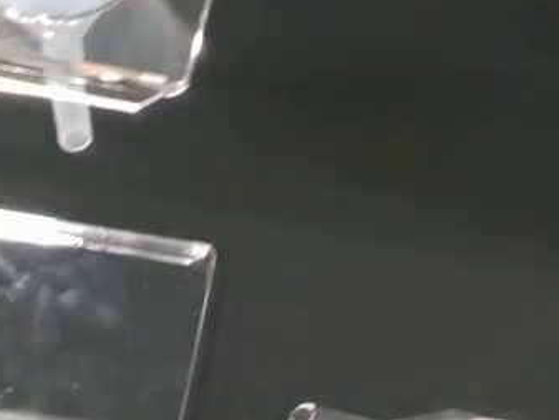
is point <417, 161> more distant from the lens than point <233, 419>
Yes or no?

Yes.

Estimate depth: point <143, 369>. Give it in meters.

Point <143, 369> has a depth from the camera of 0.406 metres.

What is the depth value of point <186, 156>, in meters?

From where the picture was taken, point <186, 156> is about 0.479 metres away.

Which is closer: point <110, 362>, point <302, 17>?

Between point <110, 362> and point <302, 17>, the one that comes first in depth is point <110, 362>.

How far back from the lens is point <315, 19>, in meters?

The estimated depth of point <315, 19> from the camera is 0.547 metres.

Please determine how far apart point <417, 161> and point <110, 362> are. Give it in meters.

The real-world distance between point <417, 161> and point <110, 362> is approximately 0.180 metres.

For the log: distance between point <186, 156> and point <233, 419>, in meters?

A string stretched from point <186, 156> to point <233, 419> would measure 0.137 metres.

